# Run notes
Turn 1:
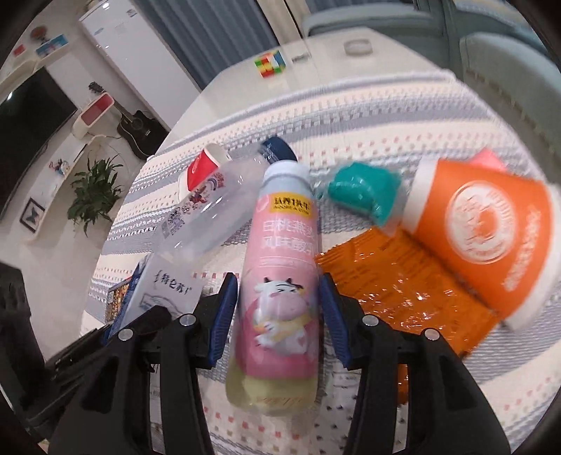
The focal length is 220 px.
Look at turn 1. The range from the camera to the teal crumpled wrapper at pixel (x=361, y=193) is 14.3 centimetres.
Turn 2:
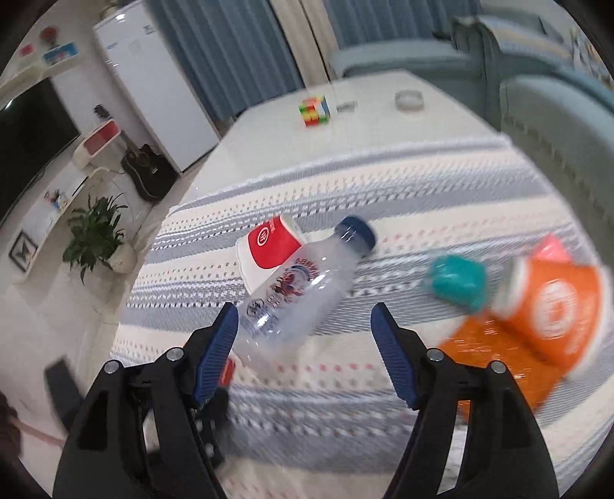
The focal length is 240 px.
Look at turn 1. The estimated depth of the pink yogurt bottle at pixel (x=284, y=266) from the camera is 11.3 centimetres.
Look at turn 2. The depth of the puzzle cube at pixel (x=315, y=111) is 48.0 centimetres.
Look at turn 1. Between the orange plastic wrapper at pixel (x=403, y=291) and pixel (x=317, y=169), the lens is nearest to the orange plastic wrapper at pixel (x=403, y=291).
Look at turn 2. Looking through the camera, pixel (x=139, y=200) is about 154.4 centimetres away.
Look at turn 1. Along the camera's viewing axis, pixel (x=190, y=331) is 7.1 centimetres out.
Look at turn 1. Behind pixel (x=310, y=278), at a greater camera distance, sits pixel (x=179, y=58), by 133.7 centimetres.
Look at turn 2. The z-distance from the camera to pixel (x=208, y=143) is 176.1 centimetres.
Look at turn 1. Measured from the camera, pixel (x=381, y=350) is 5.9 centimetres away.
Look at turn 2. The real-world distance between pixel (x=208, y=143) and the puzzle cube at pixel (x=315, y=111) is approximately 165.6 centimetres.
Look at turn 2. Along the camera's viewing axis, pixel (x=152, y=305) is 30.1 centimetres out.
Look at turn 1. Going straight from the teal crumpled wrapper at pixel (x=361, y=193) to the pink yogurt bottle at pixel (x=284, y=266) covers 7.7 centimetres.
